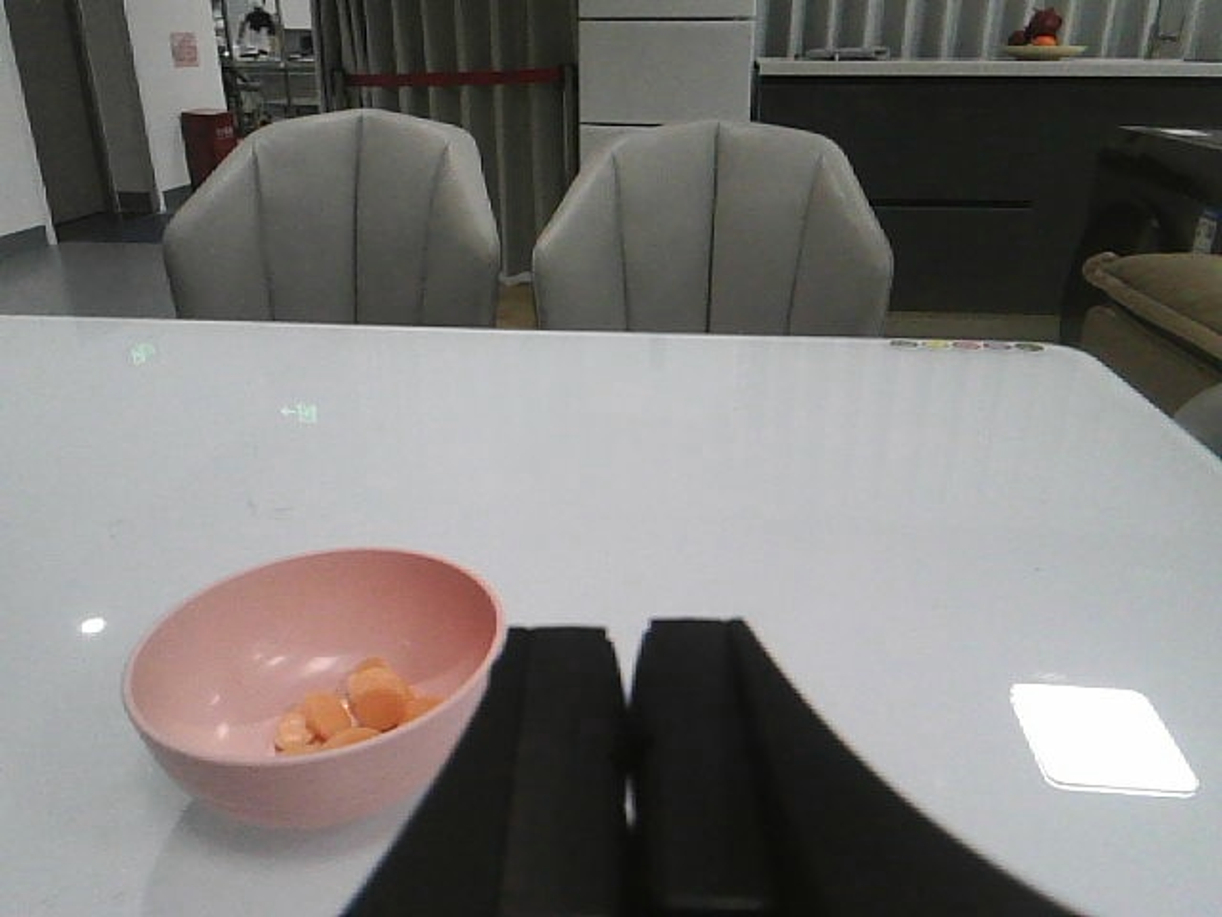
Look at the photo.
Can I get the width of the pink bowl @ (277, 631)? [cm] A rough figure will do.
13
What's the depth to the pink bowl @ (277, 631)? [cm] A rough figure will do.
40
